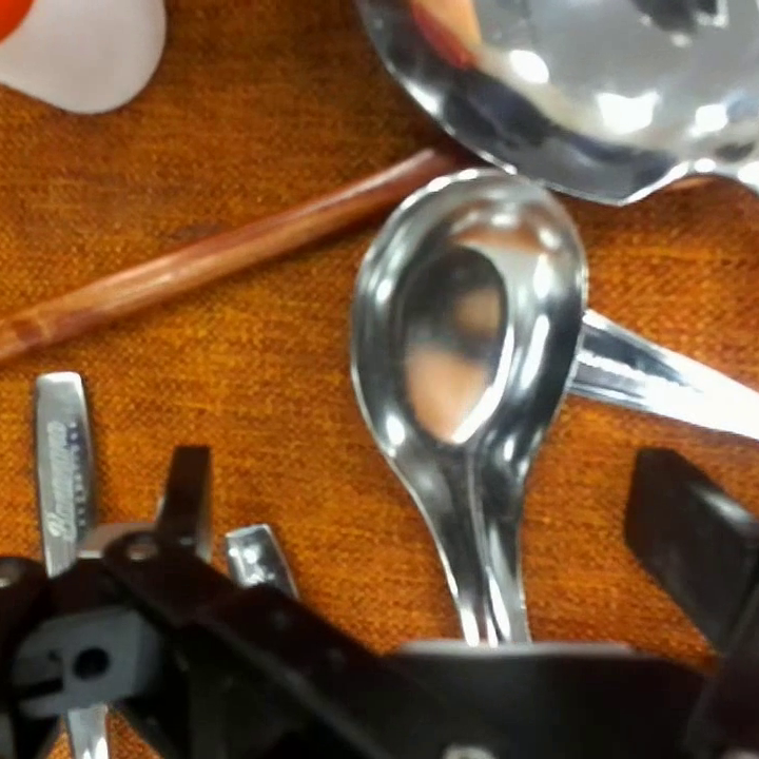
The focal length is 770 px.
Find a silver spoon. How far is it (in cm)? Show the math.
Pixel: (472, 277)
Edges: (354, 384), (554, 417)
Span in pixels = √((554 − 354)² + (417 − 384)²) = 203 px
True span ≈ 3.6 cm
Distance from the camera = focal length × true span ÷ span in pixels = 770 × 3.6 ÷ 203 = 13.7 cm
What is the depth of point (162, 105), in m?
0.155
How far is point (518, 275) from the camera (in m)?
0.128
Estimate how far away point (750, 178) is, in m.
0.116
